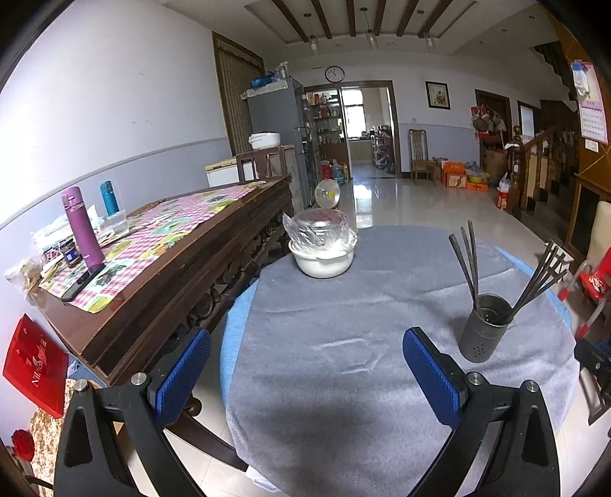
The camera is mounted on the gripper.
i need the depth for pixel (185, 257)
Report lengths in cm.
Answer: 40.8
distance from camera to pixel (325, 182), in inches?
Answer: 99.9
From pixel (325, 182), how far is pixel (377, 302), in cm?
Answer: 227.2
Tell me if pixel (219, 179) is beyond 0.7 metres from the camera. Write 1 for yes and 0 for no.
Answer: 1
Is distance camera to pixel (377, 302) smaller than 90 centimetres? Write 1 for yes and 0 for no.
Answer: 1
